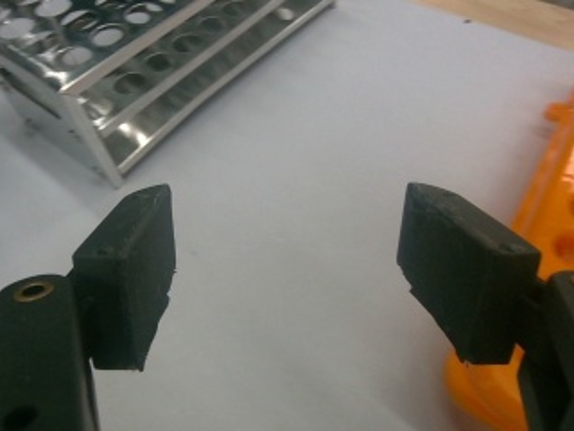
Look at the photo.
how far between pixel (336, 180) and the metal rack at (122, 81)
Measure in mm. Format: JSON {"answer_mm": 132}
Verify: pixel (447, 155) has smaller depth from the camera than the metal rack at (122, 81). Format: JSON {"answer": false}
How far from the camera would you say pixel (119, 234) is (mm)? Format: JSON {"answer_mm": 75}
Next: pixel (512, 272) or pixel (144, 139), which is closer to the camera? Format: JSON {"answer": "pixel (512, 272)"}
